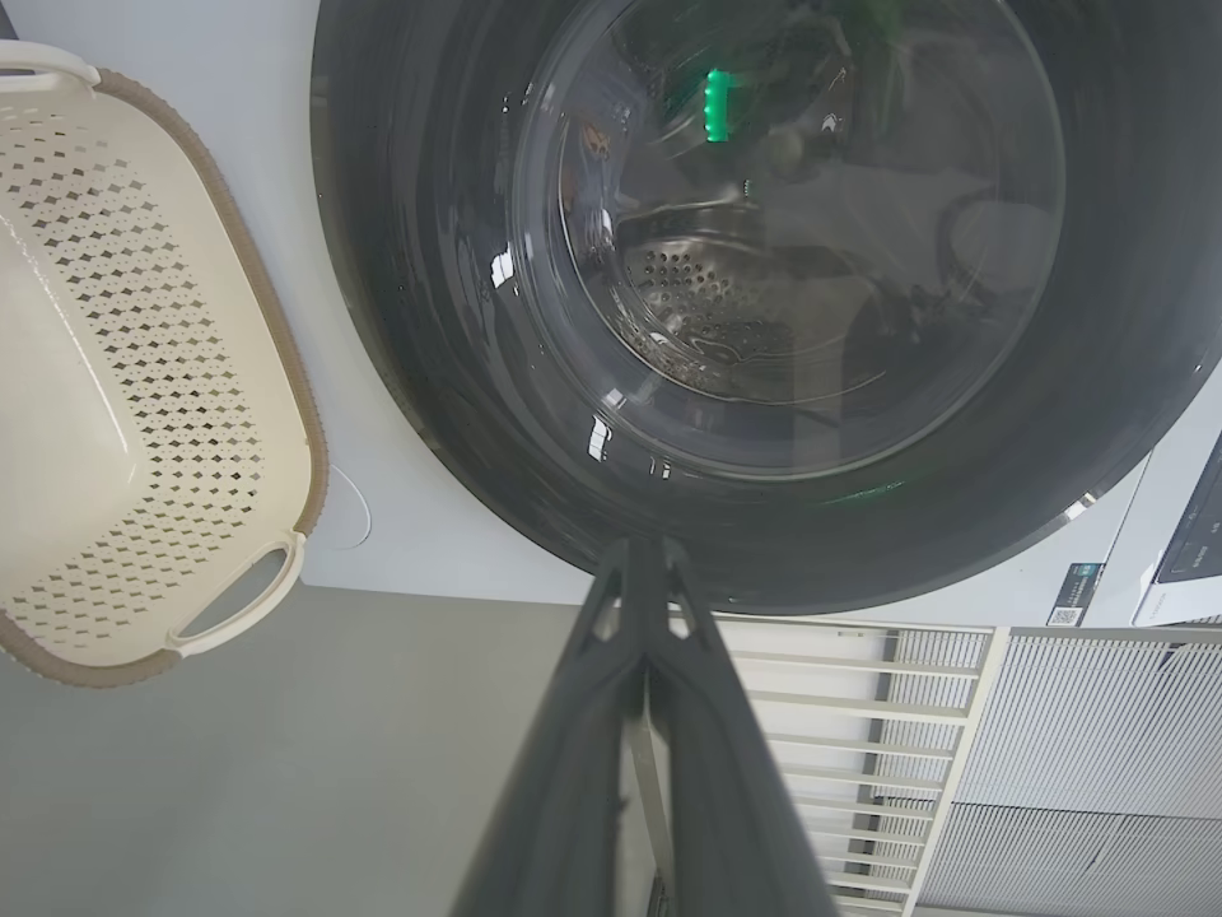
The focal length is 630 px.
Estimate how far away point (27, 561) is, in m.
0.37
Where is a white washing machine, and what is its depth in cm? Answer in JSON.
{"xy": [1146, 259], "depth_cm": 28.7}
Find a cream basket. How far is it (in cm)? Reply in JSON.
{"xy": [87, 466], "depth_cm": 41.6}
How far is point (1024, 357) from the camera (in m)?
0.33
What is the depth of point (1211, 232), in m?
0.27
